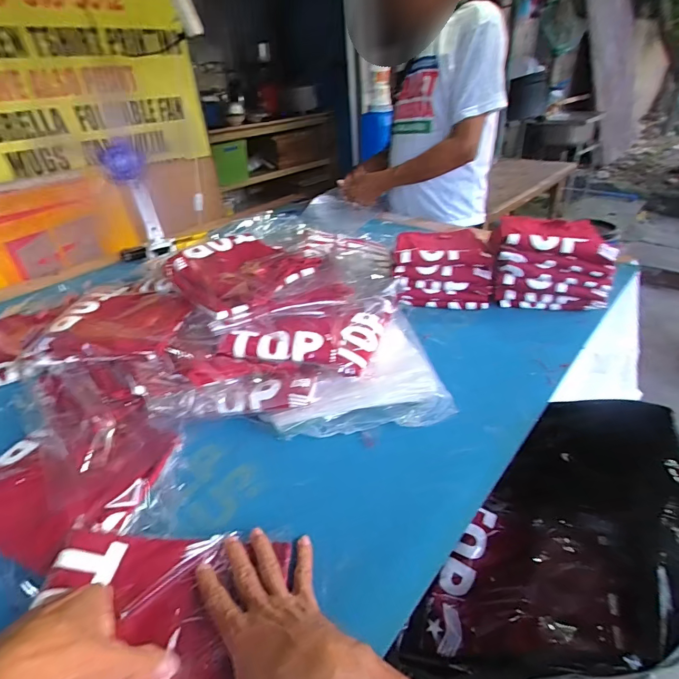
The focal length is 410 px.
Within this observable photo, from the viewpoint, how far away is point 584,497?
65.4 cm

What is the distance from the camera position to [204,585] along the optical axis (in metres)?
0.390

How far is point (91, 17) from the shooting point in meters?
1.149

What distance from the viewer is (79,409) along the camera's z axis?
0.566m

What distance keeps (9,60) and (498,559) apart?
1558 millimetres

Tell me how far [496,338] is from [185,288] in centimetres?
54.8

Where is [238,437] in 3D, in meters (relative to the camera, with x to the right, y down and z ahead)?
(-0.142, 0.138, 0.579)

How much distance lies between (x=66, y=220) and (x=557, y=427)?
1388 mm

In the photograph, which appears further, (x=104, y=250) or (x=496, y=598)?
(x=104, y=250)

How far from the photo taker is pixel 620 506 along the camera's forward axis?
23.66 inches

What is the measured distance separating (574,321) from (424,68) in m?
0.841

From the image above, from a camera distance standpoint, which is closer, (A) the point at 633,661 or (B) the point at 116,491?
(A) the point at 633,661

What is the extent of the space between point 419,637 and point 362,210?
1214mm

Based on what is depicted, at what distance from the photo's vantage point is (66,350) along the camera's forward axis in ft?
2.089

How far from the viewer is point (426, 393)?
1.911 ft

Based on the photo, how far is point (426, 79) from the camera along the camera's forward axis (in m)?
1.148

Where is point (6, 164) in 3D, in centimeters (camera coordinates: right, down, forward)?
(-90.4, -47.4, 111.6)

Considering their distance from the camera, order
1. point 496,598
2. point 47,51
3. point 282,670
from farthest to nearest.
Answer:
point 47,51, point 496,598, point 282,670

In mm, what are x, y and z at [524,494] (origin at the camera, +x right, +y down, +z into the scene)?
(320, 268, 713)

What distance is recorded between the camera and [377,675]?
0.992 feet

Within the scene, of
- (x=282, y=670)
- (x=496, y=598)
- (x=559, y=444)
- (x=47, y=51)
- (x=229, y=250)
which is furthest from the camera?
(x=47, y=51)

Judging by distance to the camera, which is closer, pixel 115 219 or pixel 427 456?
pixel 427 456

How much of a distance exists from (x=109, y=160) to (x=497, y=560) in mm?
1106
